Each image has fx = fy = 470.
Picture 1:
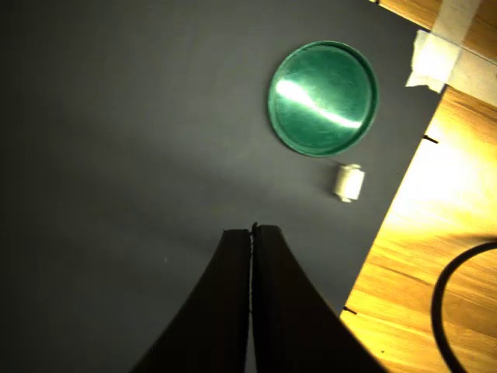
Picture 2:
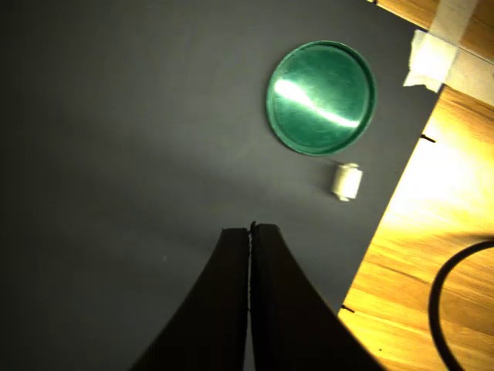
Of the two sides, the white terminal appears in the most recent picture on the right.
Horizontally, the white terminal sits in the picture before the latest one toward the right.
